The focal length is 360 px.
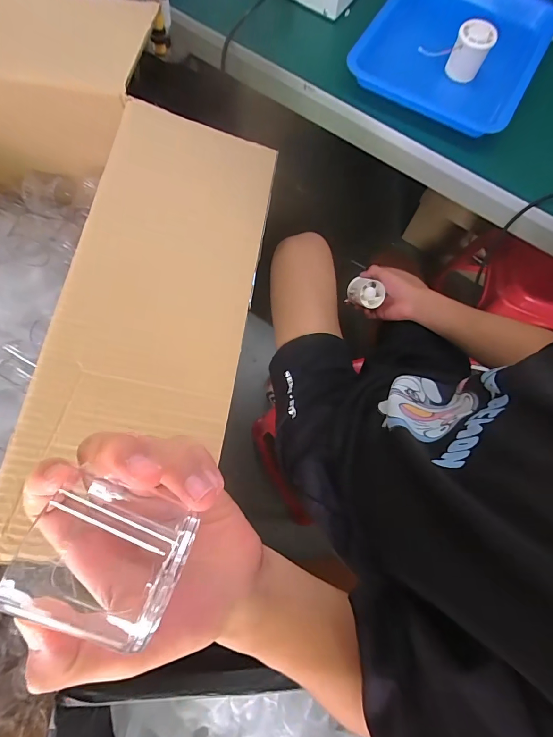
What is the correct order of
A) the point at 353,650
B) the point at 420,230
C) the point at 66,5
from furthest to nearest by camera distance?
the point at 420,230, the point at 66,5, the point at 353,650

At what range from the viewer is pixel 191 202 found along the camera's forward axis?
53.2 centimetres

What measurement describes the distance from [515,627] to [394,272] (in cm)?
59.2

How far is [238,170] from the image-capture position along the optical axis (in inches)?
19.18

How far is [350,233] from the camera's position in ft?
4.389

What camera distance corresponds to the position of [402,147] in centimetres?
58.4

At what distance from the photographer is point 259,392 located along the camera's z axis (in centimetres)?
122.5

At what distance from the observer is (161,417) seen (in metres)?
0.691

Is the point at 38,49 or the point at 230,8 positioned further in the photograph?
the point at 230,8

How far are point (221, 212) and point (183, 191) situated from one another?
0.060 metres

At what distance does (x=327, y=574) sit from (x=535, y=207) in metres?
0.897

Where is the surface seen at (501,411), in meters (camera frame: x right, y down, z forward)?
(0.184, 0.035, 0.299)

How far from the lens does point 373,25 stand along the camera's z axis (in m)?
0.570

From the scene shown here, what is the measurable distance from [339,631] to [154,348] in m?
0.530

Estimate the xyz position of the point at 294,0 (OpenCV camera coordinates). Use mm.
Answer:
(32, -643, 638)

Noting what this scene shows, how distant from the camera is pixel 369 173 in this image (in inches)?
42.02

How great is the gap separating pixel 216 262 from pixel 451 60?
47.9 cm

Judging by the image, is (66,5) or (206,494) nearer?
(206,494)

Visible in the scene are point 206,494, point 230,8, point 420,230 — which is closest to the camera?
point 206,494

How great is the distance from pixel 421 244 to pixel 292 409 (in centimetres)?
93.6

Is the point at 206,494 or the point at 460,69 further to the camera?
the point at 460,69

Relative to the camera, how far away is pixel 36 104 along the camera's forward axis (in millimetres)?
439

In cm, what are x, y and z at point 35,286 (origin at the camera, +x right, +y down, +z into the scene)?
(-37.8, -12.9, 57.3)
